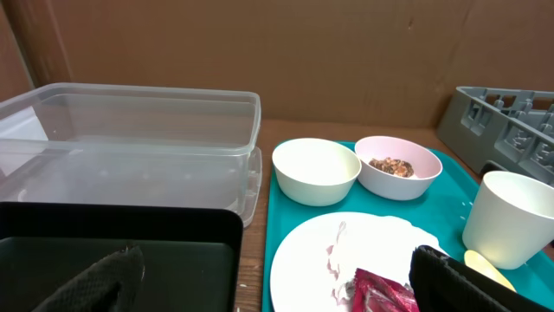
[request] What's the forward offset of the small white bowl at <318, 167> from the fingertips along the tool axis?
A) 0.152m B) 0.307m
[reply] B
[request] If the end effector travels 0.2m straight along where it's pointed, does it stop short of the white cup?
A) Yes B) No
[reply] B
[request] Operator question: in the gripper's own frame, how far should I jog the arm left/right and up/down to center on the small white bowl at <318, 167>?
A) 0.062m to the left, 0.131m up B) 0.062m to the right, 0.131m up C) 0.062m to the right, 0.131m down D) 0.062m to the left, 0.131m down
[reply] C
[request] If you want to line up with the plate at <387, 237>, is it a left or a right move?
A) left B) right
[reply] B
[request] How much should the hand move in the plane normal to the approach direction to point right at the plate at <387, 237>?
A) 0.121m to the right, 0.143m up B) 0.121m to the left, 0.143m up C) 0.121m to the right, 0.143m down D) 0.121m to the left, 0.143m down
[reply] C
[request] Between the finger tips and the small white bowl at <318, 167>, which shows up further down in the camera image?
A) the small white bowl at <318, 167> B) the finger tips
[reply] B
